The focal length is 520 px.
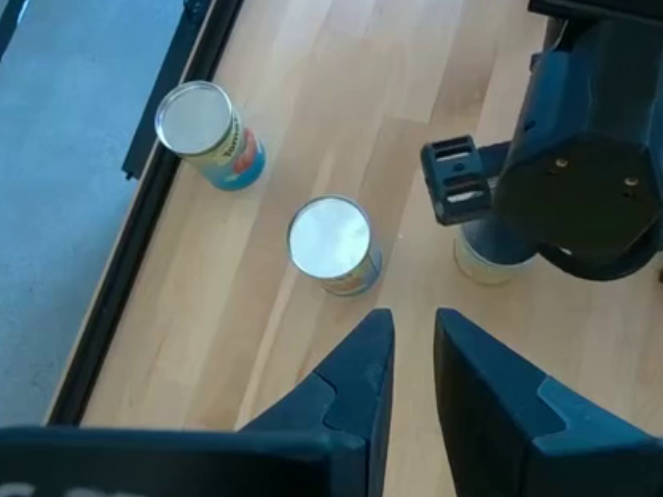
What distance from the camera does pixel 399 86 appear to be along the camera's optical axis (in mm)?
531

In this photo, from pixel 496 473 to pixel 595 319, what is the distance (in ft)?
1.433

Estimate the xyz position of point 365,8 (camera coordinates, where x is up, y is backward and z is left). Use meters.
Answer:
(0.263, -0.559, -0.038)

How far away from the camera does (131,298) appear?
0.529m

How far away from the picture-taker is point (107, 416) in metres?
0.507

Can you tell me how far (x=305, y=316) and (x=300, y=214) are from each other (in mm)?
123

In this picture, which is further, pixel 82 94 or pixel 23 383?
pixel 82 94

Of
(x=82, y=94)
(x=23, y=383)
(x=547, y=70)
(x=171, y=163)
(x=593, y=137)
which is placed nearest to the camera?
(x=593, y=137)

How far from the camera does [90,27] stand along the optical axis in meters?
1.664

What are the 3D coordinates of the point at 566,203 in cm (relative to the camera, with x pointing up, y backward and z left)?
(1.8, -19.3, -9.1)

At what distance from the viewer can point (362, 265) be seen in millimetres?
410

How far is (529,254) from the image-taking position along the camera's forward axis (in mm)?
390

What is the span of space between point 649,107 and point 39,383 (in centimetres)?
158.5

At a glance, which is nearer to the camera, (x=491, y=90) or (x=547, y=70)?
(x=547, y=70)

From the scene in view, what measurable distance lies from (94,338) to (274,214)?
21.2 centimetres

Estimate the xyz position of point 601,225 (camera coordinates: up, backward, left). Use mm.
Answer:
(9, -195, -106)

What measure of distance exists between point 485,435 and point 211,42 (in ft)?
1.906

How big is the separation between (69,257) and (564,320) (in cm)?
140.3

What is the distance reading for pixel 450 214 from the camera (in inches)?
12.11

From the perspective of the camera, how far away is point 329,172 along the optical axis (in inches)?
20.61

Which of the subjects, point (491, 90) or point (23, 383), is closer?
point (491, 90)

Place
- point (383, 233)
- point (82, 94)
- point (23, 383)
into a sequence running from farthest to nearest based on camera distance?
point (82, 94)
point (23, 383)
point (383, 233)

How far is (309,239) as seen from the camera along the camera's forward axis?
407 millimetres
